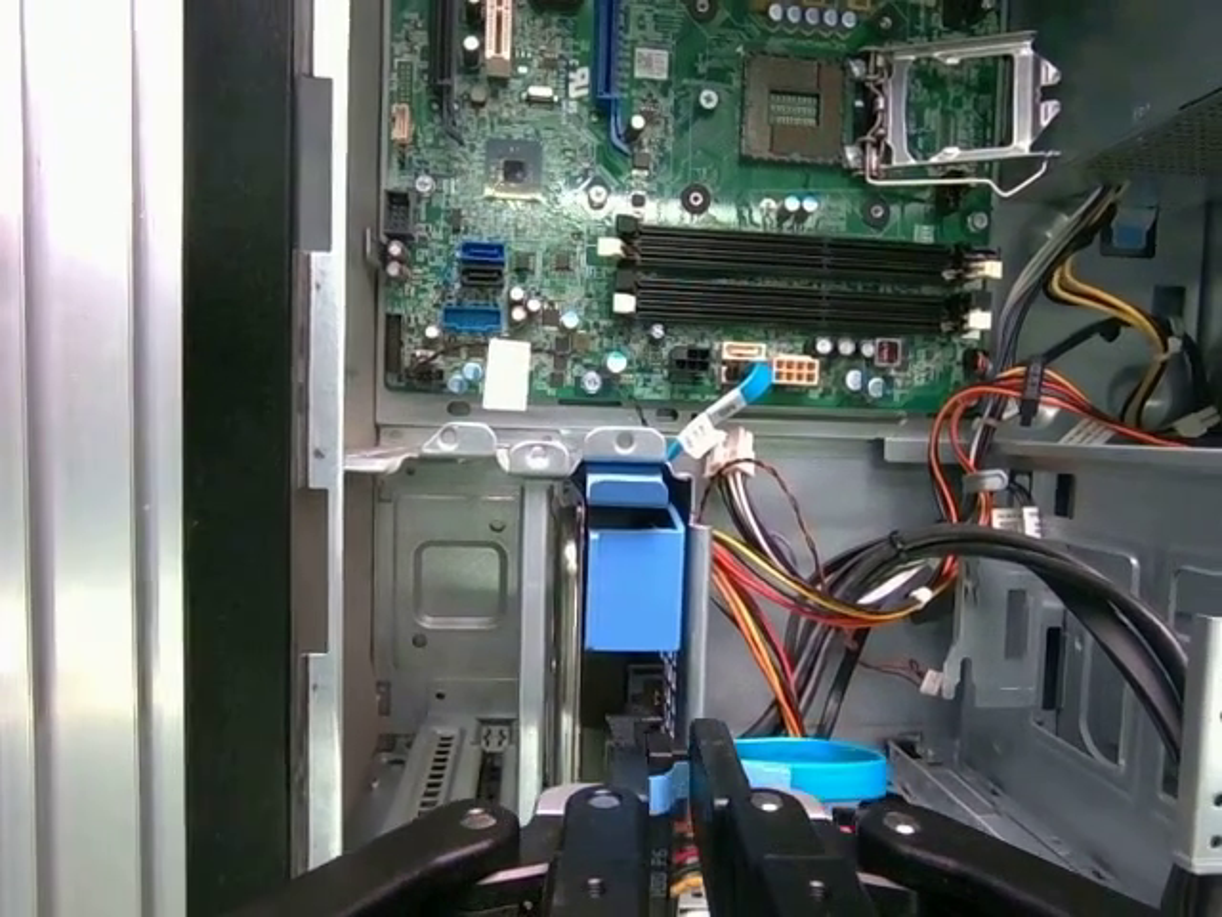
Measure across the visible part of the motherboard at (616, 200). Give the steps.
Real span ≈ 24.1 cm
Edges: (385, 196), (990, 207)
Apparent span = √((990 − 385)² + (207 − 196)²) = 605 px
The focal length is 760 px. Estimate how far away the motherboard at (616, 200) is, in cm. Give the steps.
Depth = focal length × real span ÷ apparent span = 760 × 24.1 ÷ 605 = 30.3 cm
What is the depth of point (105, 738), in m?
0.134
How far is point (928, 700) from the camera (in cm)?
33.1
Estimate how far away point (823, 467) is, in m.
0.318
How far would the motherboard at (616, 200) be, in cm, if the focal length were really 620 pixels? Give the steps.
Depth = focal length × real span ÷ apparent span = 620 × 24.1 ÷ 605 = 24.7 cm
